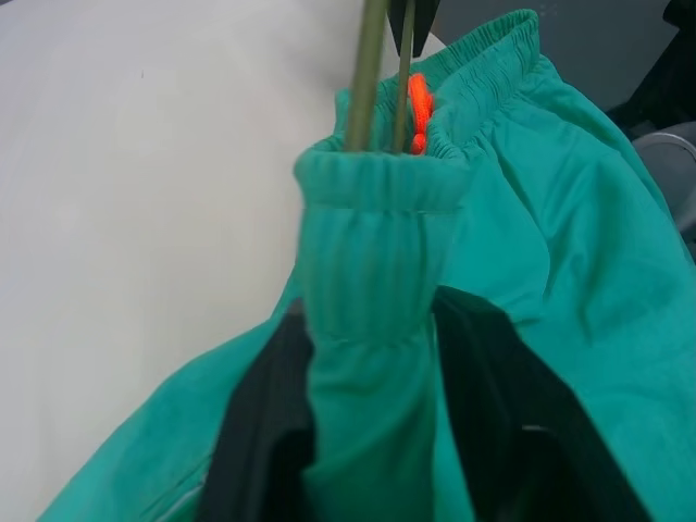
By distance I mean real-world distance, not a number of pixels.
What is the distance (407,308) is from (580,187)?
13.7 cm

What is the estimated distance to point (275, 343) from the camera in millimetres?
66

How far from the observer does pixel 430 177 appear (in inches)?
2.50

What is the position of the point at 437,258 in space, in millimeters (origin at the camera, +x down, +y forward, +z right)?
(-1, 66, 14)

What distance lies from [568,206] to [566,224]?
0.043 feet

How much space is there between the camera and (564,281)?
0.14 m

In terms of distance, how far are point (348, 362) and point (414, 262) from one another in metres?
0.02

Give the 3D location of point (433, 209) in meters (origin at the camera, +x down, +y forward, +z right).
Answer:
(-0.008, 0.065, 0.013)

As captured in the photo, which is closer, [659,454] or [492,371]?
[492,371]

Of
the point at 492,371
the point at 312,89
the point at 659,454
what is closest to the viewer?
the point at 492,371

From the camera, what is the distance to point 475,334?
0.07 m

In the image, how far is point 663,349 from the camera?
13.3 cm

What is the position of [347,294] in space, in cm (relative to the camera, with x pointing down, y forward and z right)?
(0.5, 6.4, 0.0)

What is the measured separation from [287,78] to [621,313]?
0.23m

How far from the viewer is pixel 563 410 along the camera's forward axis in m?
0.06

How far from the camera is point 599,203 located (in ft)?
0.54

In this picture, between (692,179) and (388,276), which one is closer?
(388,276)

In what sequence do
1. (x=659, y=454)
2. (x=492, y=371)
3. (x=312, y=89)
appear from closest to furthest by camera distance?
(x=492, y=371)
(x=659, y=454)
(x=312, y=89)

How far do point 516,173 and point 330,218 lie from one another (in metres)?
0.12

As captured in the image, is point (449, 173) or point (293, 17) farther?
point (293, 17)

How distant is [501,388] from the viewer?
61mm

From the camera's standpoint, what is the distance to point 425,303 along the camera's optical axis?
0.07m

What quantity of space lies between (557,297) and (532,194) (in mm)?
41
